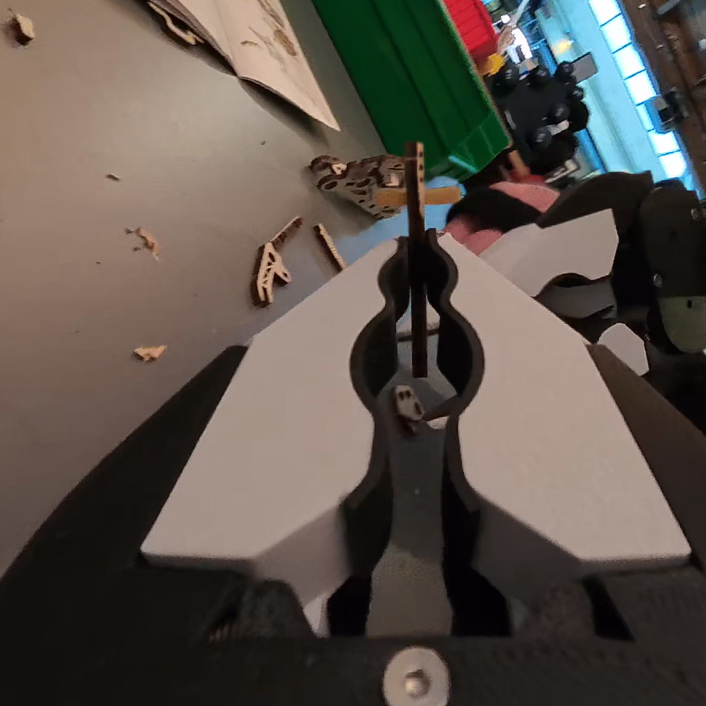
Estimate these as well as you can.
What's the z-distance of the surface at (543, 373) from the camera?
8.6 centimeters.
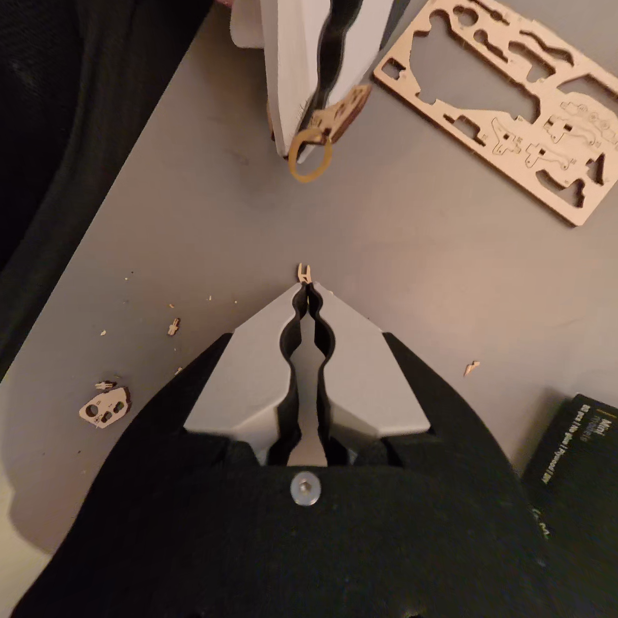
What's the z-distance of the surface at (372, 216) from the camera?
17.1 centimeters.
